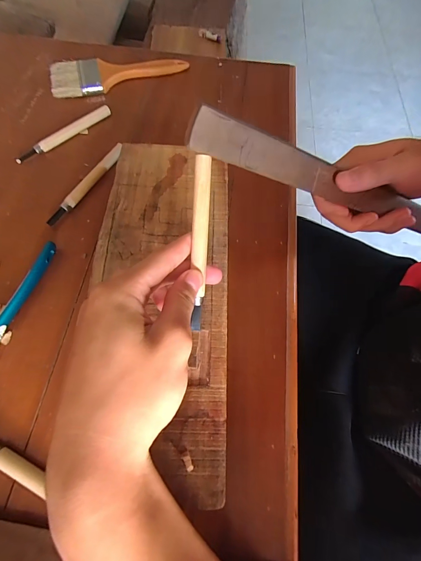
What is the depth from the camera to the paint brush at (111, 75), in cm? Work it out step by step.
Opposite edges: (49, 79), (189, 66)
Actual span parallel to the image plane: about 19.9 cm
Apparent span = sqrt((189 - 49)^2 + (79 - 66)^2) = 141 px
Focal length: about 280 px
Distance from the camera = focal length * actual span / apparent span = 280 * 19.9 / 141 = 39.5 cm
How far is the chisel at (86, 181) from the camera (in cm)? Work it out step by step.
Opposite edges: (121, 147), (48, 225)
Actual span parallel to the image plane: about 12.0 cm
Apparent span = sqrt((121 - 48)^2 + (225 - 147)^2) = 107 px
Distance from the camera = focal length * actual span / apparent span = 280 * 12.0 / 107 = 31.4 cm
